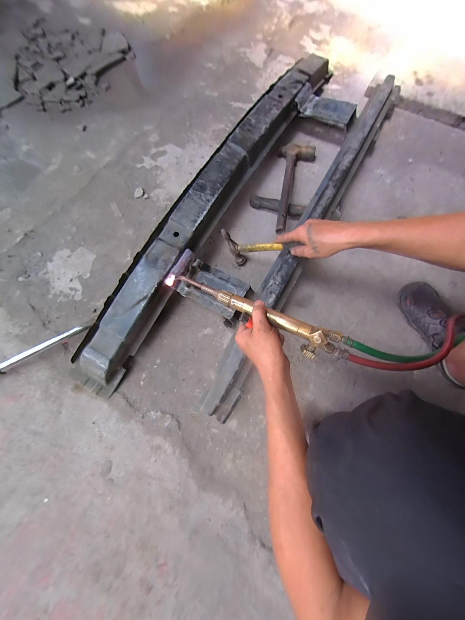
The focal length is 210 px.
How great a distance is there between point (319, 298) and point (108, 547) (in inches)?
26.55

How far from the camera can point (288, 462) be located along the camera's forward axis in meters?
0.27

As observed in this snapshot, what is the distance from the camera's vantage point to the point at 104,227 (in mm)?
629

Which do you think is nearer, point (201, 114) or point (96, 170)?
point (96, 170)

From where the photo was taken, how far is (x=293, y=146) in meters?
0.67

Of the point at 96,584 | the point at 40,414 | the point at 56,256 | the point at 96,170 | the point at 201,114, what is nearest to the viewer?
the point at 96,584

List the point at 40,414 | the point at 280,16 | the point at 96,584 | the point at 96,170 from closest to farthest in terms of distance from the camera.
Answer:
the point at 96,584 < the point at 40,414 < the point at 96,170 < the point at 280,16

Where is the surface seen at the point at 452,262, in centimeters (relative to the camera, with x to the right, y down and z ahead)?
(32.9, -7.1, 31.5)

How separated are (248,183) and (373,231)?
0.43 m

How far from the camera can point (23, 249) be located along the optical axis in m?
0.60

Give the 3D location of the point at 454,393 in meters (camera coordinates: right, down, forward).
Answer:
(0.525, 0.198, 0.499)

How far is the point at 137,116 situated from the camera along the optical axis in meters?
0.73

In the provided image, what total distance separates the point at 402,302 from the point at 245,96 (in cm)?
89.0

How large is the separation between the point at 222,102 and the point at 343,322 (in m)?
0.88

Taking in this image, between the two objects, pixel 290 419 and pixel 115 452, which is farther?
pixel 115 452

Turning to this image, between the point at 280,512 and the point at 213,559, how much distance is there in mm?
279

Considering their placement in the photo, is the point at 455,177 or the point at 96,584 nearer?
the point at 96,584

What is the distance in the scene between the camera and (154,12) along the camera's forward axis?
91.1 cm

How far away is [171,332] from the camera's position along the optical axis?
54.1 centimetres

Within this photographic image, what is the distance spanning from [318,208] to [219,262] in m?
0.29

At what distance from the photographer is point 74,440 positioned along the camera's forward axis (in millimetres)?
447

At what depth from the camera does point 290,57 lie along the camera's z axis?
0.84m

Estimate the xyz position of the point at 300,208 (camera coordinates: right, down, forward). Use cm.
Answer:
(19.6, -29.3, 60.9)
